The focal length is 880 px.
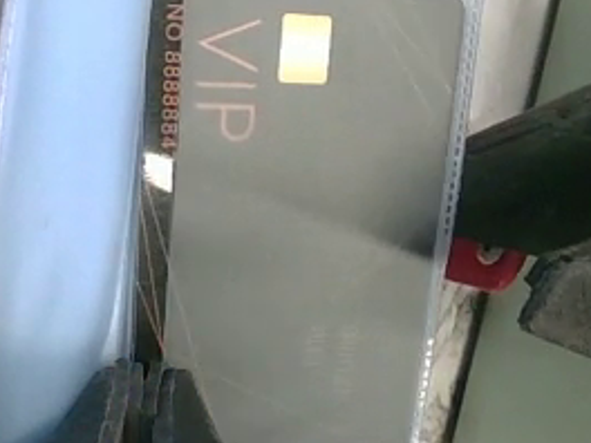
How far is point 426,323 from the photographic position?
0.540 ft

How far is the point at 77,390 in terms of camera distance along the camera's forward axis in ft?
0.40

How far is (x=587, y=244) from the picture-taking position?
0.14 m

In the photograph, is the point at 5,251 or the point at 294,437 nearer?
the point at 5,251

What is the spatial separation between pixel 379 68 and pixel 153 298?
5.4 cm

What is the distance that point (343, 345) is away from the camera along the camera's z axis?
0.522 feet

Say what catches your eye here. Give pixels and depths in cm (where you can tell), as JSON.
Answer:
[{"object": "dark credit card", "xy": [301, 231], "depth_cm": 15.2}, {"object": "clear plastic sleeve", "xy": [368, 365]}]

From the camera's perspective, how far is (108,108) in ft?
0.39

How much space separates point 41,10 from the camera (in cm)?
9.5

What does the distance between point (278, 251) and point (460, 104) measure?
41mm

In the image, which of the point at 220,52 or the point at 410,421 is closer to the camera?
the point at 220,52

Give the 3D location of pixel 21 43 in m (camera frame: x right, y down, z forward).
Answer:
(-0.029, -0.019, 0.091)

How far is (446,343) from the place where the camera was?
332 mm

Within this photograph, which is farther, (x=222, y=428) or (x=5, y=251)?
(x=222, y=428)

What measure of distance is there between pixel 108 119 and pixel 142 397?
0.04 metres

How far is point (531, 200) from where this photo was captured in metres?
0.18

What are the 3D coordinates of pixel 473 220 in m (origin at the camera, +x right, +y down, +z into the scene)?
(0.034, 0.000, 0.179)
